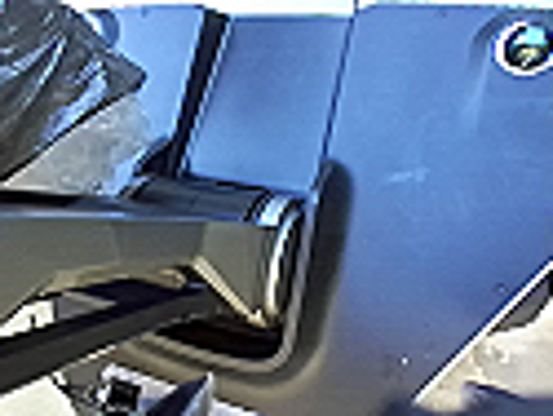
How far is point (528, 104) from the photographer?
36.9 centimetres

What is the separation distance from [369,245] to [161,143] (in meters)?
0.287

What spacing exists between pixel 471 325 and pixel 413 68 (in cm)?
25.6

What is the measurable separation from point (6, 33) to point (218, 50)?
12.41 inches

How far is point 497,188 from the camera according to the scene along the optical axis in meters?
0.367

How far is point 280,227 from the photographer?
345 millimetres

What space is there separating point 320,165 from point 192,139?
18.7 centimetres

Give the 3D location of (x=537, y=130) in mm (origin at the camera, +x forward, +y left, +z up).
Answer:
(364, -241, 72)

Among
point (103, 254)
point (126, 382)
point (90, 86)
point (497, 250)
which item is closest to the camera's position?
point (103, 254)

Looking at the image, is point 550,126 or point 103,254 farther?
point 550,126

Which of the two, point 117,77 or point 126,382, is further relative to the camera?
point 126,382

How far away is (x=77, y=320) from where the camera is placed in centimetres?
21.7

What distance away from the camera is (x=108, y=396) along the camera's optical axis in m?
0.492

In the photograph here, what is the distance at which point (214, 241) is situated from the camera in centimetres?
27.4

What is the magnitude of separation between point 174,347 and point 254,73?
33.2 cm

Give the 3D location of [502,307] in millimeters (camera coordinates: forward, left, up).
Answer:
(351, -201, -89)

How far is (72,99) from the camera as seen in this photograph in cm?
27.0

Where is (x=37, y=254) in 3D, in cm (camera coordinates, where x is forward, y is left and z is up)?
(15.9, 9.3, -1.8)

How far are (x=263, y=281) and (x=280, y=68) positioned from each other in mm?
276

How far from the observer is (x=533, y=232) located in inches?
13.89

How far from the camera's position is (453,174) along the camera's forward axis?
0.379m

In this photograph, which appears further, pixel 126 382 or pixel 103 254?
pixel 126 382

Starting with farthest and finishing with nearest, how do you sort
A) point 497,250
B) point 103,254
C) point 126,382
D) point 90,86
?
point 126,382
point 497,250
point 90,86
point 103,254
